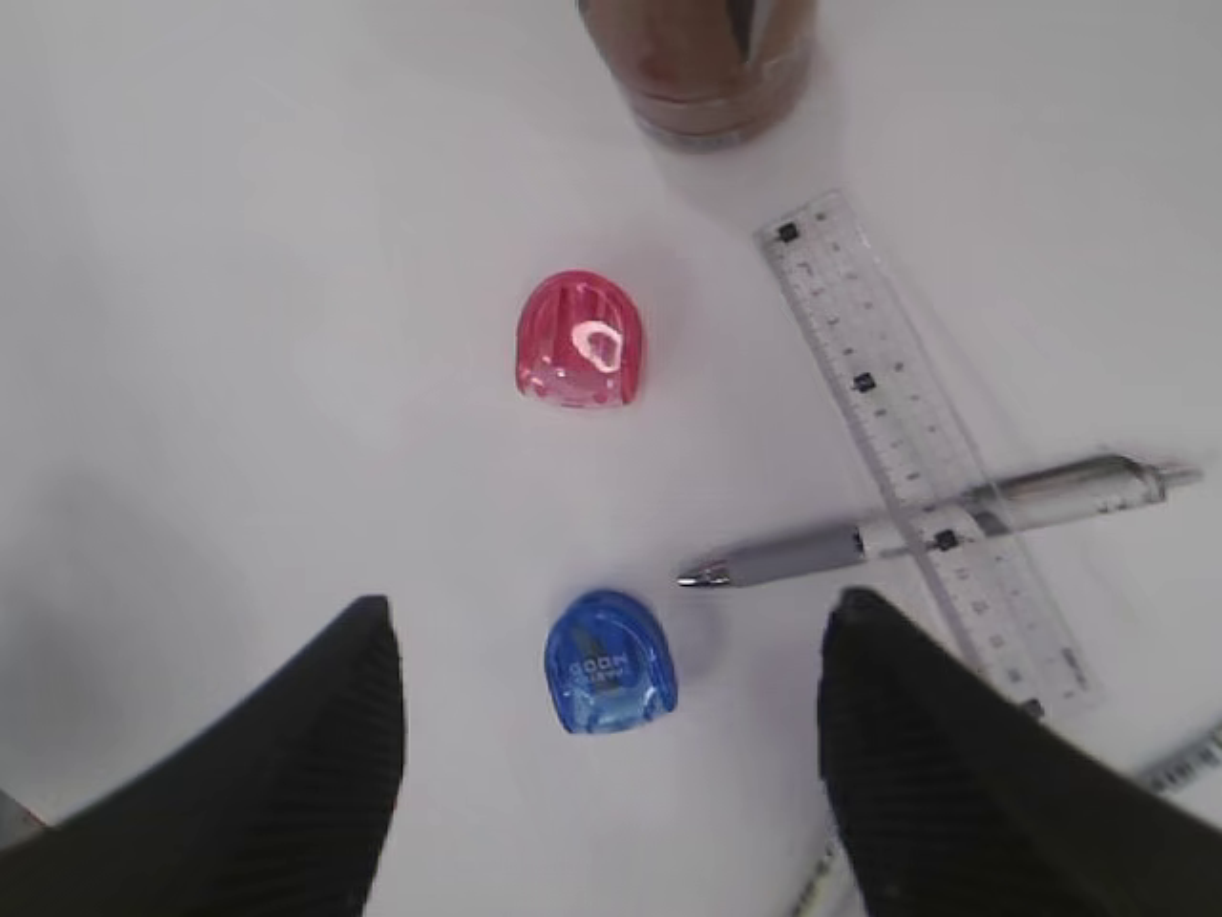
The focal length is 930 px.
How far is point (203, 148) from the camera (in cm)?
31.9
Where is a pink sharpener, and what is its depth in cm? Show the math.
Position in the image: (581, 342)
Edges: (577, 405), (584, 272)
Apparent span = √((584 - 577)² + (405 - 272)²) = 133 px
True span ≈ 4.0 cm
Depth = focal length × true span / apparent span = 930 × 4.0 / 133 = 28.0 cm
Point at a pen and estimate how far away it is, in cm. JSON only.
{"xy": [802, 553], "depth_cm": 27.8}
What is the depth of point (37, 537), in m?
0.337
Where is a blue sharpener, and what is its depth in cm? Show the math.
Position in the image: (608, 663)
Edges: (588, 595), (625, 730)
Apparent span = √((625 - 588)² + (730 - 595)²) = 140 px
True span ≈ 4.1 cm
Depth = focal length × true span / apparent span = 930 × 4.1 / 140 = 27.2 cm
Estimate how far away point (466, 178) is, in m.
0.302
